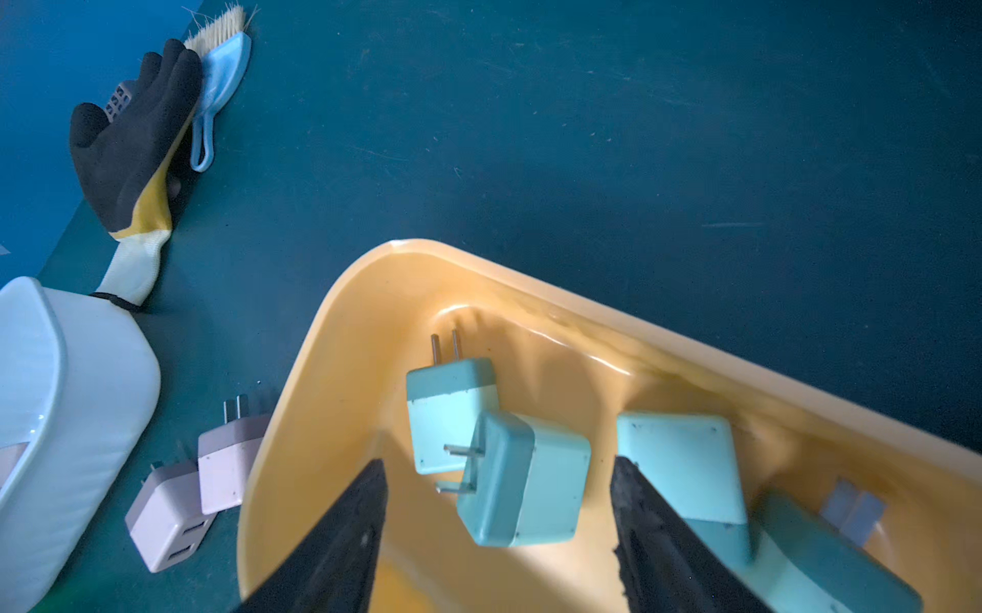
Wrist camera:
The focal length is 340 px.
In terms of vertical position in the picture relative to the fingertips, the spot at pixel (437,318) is further up.
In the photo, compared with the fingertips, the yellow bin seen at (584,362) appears higher.
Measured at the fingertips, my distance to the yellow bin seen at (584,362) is 8 cm.
